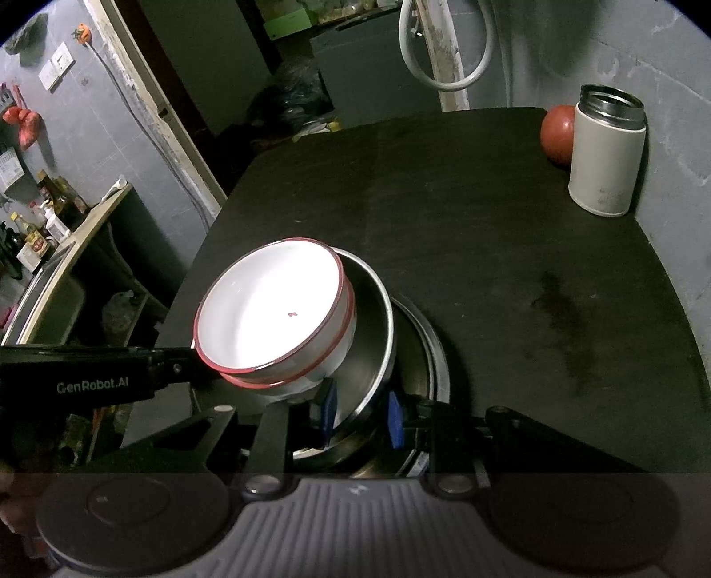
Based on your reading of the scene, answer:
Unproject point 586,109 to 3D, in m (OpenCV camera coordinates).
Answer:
(0.203, -0.179, 0.208)

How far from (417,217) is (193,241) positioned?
39.10 inches

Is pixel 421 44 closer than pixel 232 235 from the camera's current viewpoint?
No

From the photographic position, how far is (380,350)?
14.8cm

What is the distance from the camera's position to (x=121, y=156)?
736 millimetres

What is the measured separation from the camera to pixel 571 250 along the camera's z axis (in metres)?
0.245

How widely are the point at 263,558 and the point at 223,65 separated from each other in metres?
2.017

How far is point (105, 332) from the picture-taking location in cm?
96.1

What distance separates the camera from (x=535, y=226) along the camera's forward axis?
271 millimetres

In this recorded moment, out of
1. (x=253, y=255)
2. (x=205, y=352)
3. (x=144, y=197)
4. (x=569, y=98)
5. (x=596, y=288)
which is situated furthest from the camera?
(x=144, y=197)

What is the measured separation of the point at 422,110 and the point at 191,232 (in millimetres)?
905

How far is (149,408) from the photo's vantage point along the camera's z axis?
10.65 inches

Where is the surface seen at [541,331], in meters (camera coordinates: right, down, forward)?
(0.129, 0.019, 0.214)

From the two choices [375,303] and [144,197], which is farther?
[144,197]

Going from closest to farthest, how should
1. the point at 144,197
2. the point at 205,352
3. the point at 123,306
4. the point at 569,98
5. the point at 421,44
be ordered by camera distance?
the point at 205,352 → the point at 569,98 → the point at 421,44 → the point at 144,197 → the point at 123,306

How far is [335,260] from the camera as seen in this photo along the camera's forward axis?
6.07 inches

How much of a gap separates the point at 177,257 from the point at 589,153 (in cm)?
127.5

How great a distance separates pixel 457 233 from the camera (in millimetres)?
291

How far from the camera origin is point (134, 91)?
0.586 metres

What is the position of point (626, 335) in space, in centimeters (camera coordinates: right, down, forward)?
(19.6, 2.2, 18.7)

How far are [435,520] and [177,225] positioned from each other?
3.880ft

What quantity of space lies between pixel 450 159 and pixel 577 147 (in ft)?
0.532

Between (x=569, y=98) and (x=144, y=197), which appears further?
(x=144, y=197)
